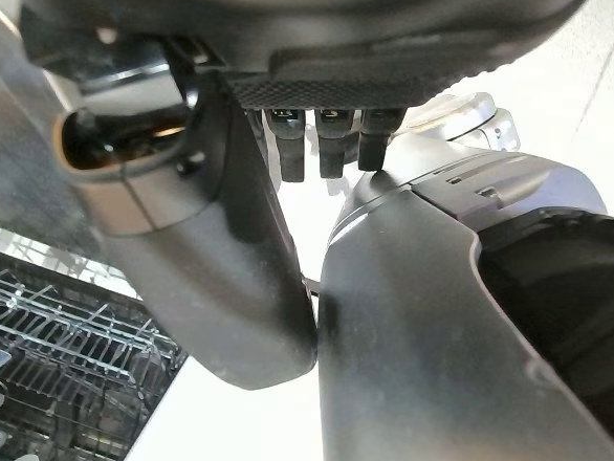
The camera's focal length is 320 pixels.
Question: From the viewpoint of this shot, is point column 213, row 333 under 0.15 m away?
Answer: Yes

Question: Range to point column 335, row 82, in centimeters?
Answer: Looks like 6 cm.

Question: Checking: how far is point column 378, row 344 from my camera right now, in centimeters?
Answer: Around 7 cm.

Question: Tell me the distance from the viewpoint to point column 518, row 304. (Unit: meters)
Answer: Somewhere near 0.06 m.

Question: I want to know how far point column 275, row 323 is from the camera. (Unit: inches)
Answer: Approximately 3 in.

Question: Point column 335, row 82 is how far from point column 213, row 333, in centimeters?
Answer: My estimate is 6 cm.

